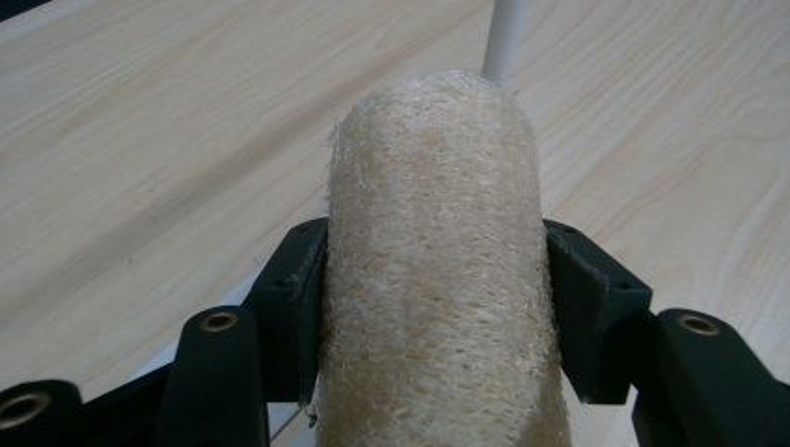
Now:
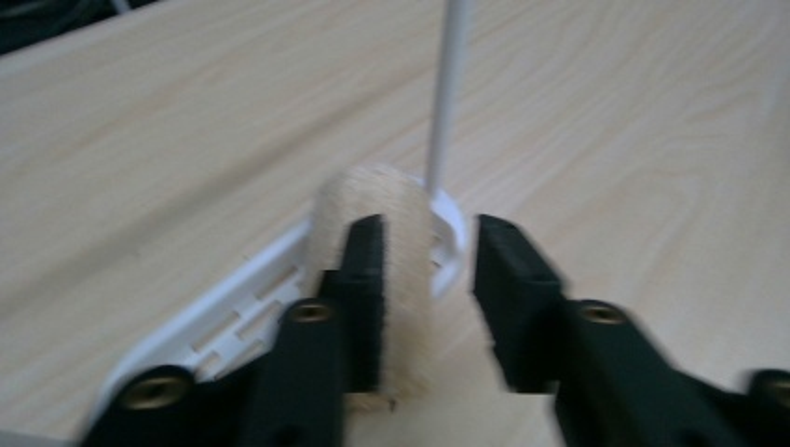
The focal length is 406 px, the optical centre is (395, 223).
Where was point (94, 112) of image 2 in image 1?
[75, 93]
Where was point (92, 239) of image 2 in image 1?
[80, 243]
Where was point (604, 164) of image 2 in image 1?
[673, 132]
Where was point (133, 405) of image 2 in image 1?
on the gripper
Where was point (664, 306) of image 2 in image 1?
[760, 305]
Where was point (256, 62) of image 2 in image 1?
[256, 26]
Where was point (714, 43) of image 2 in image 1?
out of view
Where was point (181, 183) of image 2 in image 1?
[178, 173]
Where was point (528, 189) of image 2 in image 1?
[584, 165]
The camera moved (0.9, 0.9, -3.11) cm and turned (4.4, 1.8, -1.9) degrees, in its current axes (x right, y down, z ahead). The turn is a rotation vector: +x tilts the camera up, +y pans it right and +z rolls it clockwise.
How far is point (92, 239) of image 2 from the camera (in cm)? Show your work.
Match in image 1: (80, 243)
Lens distortion: small
Without the rotation = (80, 243) rotated by (-4.4, -1.8, 1.9) degrees = (56, 264)
Parallax in x = 56 - 92 = -36 px
Pixels from centre = 56 - 395 = -339 px
Depth = (focal length * move right - pixels from centre * move ahead) / parallax = (406 * 0.9 - (-339) * (-3.11)) / (-36) = (365.4 - 1054.29) / (-36) = -688.89 / (-36) = 19.1 cm
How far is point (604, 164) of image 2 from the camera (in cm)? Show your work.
Match in image 1: (673, 132)
Lens distortion: small
Without the rotation = (673, 132) rotated by (-4.4, -1.8, 1.9) degrees = (653, 174)
Parallax in x = 653 - 604 = 49 px
Pixels from centre = 653 - 395 = 258 px
Depth = (focal length * move right - pixels from centre * move ahead) / parallax = (406 * 0.9 - 258 * (-3.11)) / 49 = (365.4 - (-802.38)) / 49 = 1167.78 / 49 = 23.8 cm
